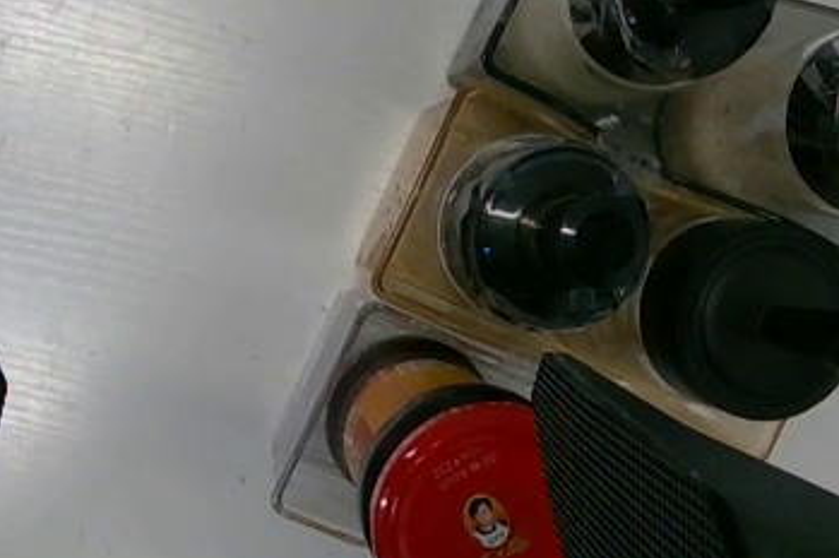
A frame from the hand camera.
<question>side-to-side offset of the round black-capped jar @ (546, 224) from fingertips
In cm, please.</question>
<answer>I'd say 7.2cm to the right.</answer>
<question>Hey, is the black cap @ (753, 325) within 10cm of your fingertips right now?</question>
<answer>No</answer>
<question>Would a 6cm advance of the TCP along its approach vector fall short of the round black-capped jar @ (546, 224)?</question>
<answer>Yes</answer>
